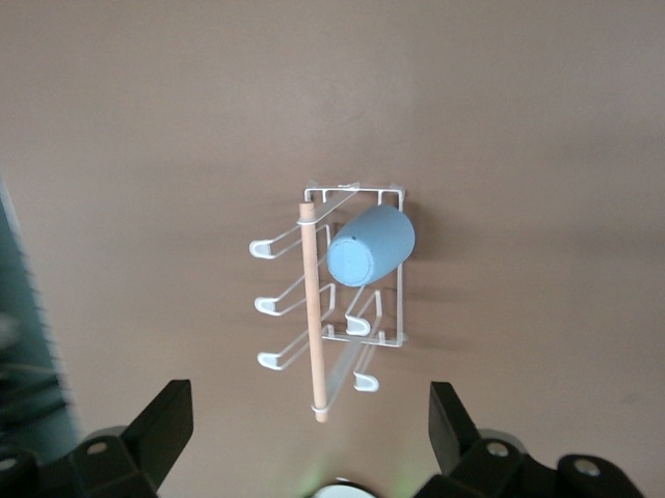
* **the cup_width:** 70 mm.
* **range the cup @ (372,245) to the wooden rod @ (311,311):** 93 mm.
